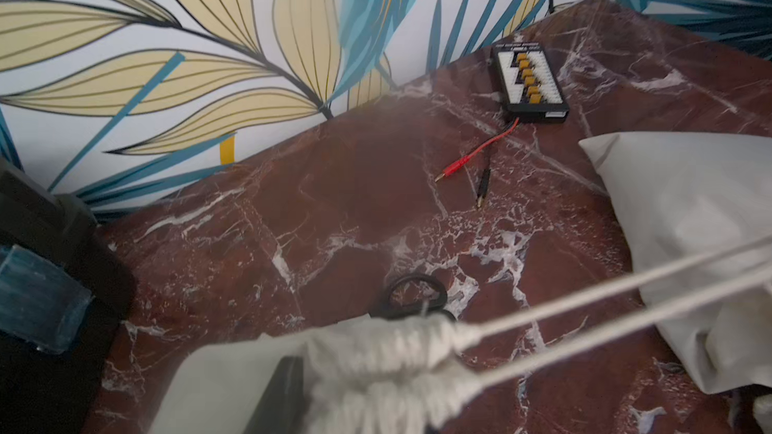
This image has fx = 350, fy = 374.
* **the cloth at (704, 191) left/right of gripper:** Right
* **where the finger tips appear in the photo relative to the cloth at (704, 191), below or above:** Below
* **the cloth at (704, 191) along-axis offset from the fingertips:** 17 cm
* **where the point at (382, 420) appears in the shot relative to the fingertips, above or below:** Below
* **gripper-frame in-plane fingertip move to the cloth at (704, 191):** 28 cm to the right, 5 cm down
